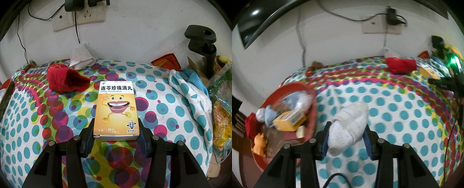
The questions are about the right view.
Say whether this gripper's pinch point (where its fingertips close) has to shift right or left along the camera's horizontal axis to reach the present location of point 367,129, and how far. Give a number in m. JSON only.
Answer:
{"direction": "right", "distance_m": 0.025}

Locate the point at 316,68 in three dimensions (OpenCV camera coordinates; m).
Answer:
(-0.137, -0.143, 0.380)

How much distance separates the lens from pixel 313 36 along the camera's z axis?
273mm

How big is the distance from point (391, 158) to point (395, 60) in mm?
291

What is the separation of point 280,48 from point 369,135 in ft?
1.560

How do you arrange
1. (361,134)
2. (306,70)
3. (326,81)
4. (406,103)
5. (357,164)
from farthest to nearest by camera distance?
(306,70) > (326,81) > (406,103) > (357,164) > (361,134)

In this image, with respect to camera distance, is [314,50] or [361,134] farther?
[314,50]

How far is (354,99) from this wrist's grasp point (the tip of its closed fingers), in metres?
0.109

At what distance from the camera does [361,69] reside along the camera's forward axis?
31.2 centimetres

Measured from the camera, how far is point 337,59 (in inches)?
14.52

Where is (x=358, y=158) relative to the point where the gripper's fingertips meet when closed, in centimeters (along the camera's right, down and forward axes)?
(2.2, 7.6, 0.8)

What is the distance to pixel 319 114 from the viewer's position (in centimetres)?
22.0

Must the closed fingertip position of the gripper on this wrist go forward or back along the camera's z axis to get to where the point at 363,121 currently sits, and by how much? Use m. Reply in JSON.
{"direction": "back", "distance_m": 0.026}

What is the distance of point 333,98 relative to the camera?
233 millimetres

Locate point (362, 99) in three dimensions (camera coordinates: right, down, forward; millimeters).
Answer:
(41, -1, 226)

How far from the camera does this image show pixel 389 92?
22.3 cm

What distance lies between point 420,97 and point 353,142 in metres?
0.231

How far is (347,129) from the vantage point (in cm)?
9.5

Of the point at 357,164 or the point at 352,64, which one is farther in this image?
the point at 352,64

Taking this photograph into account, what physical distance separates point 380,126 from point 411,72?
24.8 centimetres

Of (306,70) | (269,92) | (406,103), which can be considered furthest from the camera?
(269,92)

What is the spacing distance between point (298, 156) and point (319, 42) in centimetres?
37.9

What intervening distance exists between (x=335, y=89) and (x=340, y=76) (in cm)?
7.2

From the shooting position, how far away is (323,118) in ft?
0.685

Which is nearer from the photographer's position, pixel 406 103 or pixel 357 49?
pixel 406 103

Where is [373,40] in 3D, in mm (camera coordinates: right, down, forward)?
(113, -244, 297)

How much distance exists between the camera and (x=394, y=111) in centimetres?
18.6
